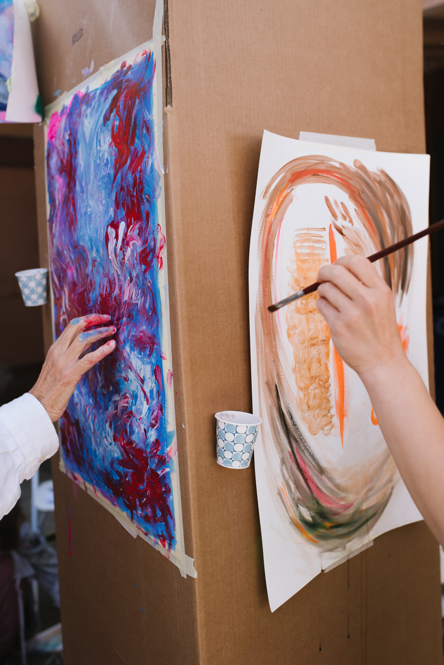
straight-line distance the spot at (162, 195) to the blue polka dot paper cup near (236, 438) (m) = 0.261
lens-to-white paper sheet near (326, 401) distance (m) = 0.706
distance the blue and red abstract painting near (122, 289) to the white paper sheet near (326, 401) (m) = 0.282
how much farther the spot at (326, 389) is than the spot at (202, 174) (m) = 0.105
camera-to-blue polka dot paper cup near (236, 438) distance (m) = 0.588
